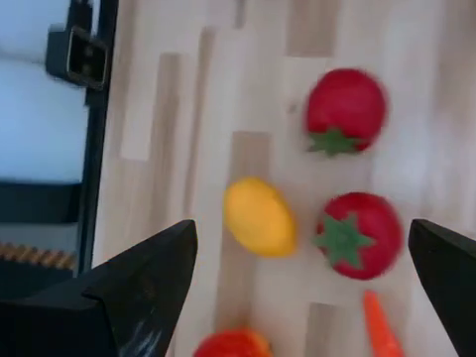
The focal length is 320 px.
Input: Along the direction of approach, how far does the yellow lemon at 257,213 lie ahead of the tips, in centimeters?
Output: ~13.5 cm
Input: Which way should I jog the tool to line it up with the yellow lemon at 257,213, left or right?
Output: Left
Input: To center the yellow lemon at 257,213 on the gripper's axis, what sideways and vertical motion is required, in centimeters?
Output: Left 2.5 cm, down 5.9 cm
